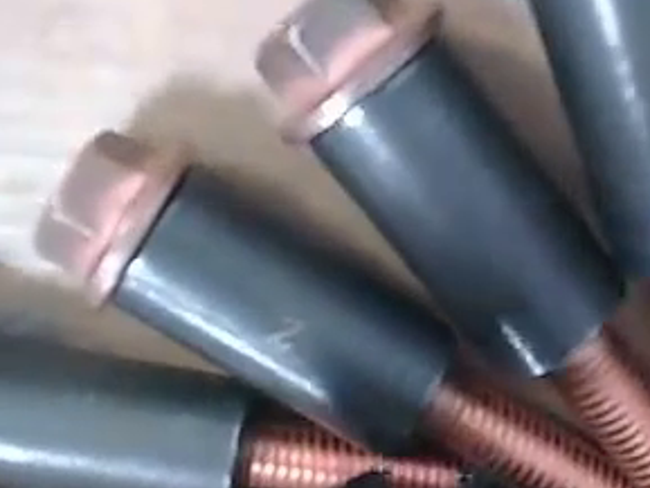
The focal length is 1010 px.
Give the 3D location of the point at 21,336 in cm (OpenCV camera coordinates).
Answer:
(-3.6, 1.1, 12.9)

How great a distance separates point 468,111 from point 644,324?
0.038 meters

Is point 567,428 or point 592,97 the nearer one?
point 592,97

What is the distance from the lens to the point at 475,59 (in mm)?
110

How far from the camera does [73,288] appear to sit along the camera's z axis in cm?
12.5

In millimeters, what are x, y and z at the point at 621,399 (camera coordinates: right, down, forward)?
(34, 18, 113)

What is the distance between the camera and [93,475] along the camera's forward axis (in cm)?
12.5

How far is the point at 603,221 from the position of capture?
107mm

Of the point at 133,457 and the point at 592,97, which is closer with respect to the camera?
the point at 592,97

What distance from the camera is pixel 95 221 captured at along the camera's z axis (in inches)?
4.39

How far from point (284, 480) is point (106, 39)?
0.178 ft

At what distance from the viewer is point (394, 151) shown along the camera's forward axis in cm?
10.2

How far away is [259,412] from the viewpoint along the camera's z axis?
12.7cm

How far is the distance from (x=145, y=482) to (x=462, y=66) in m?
0.062

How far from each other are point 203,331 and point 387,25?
39mm

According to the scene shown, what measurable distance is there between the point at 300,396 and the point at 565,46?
0.048 metres

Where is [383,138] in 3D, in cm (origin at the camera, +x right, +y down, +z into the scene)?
(0.6, -1.0, 10.2)

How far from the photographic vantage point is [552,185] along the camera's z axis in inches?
4.21

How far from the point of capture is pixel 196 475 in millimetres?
123

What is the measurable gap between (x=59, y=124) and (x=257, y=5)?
0.026 m
